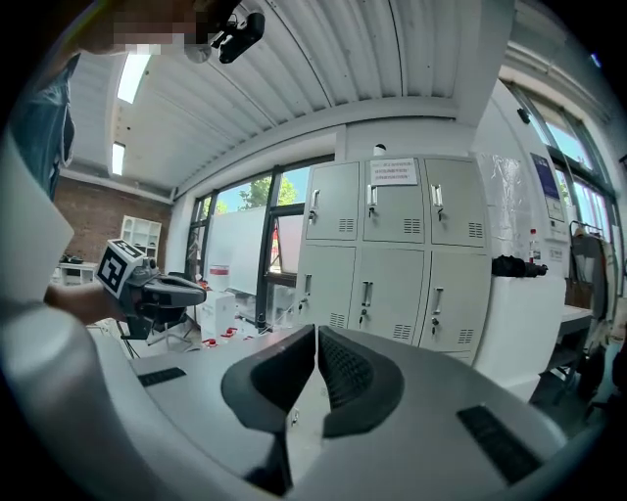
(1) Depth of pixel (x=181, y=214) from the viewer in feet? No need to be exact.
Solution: About 10 ft.
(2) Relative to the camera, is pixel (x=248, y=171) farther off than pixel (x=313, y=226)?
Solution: Yes.
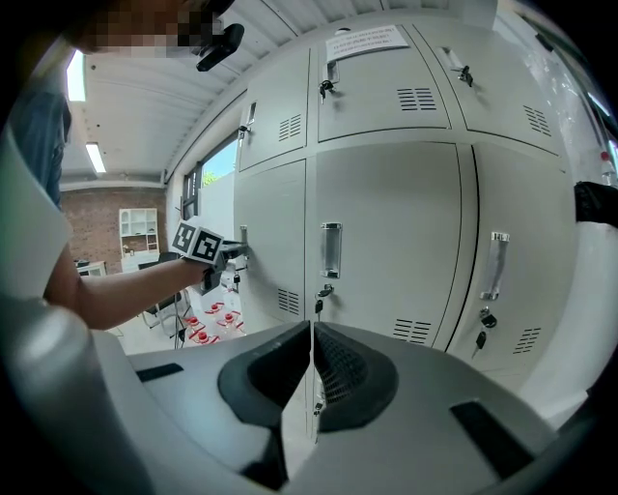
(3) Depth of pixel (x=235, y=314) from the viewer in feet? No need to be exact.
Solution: About 4 ft.
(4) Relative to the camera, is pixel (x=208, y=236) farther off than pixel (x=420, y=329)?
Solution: Yes.
